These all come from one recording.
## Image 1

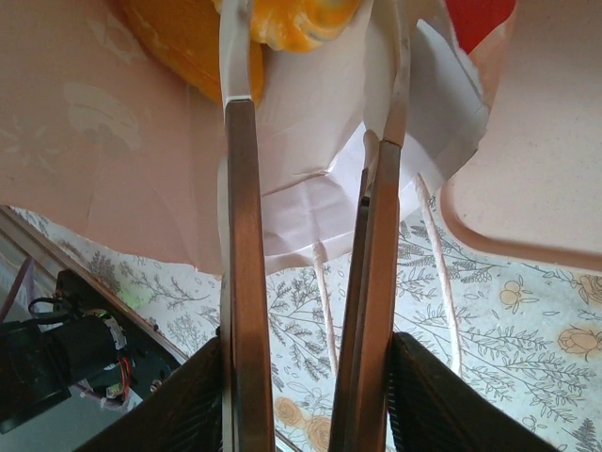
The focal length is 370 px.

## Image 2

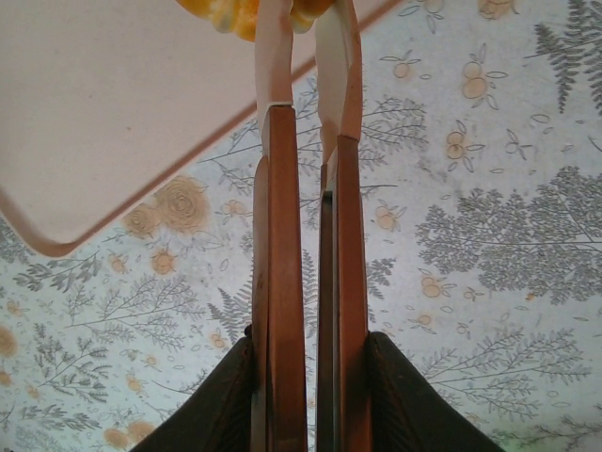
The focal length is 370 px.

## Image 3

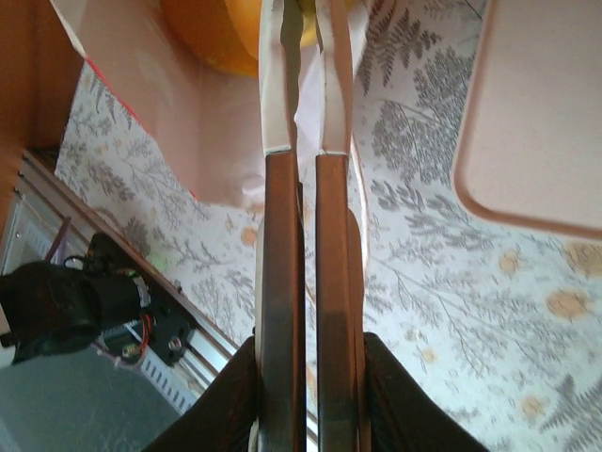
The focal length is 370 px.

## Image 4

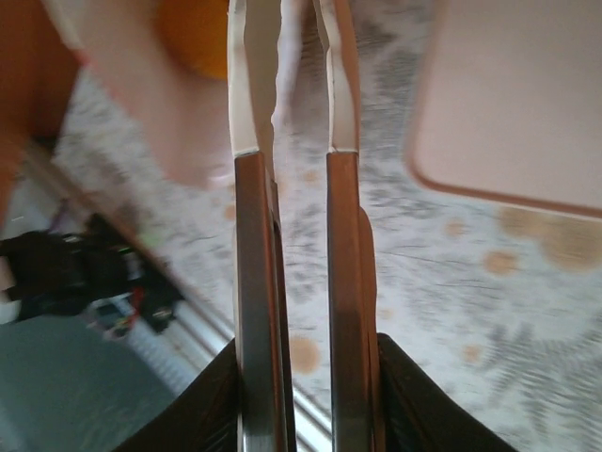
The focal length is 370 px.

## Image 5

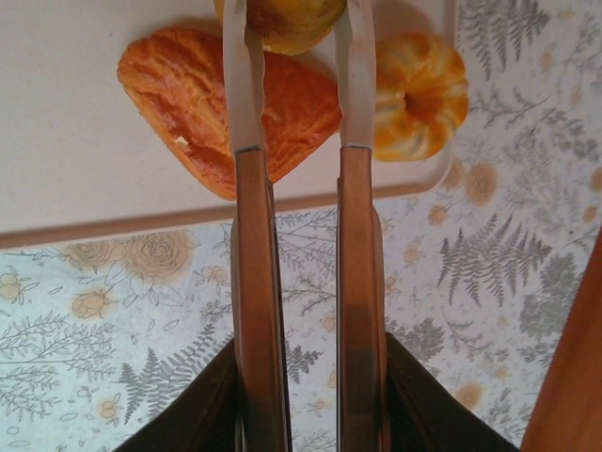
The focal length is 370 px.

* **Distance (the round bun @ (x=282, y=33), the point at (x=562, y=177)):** 39.2 centimeters
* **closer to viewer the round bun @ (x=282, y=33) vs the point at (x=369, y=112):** The point at (x=369, y=112)
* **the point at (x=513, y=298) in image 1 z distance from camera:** 23.1 centimeters
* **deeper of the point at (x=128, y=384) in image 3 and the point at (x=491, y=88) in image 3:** The point at (x=128, y=384) in image 3
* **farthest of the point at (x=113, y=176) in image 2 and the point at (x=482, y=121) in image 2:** The point at (x=113, y=176) in image 2
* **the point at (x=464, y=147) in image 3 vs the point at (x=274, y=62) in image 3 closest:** The point at (x=274, y=62) in image 3
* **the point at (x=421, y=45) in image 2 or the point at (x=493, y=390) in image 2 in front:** The point at (x=421, y=45) in image 2
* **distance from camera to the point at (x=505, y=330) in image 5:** 40.2 centimeters
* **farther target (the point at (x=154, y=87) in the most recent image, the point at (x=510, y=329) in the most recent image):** The point at (x=510, y=329) in the most recent image
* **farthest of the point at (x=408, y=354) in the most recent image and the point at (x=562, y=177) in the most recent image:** The point at (x=562, y=177) in the most recent image
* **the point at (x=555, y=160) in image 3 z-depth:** 24.9 centimeters
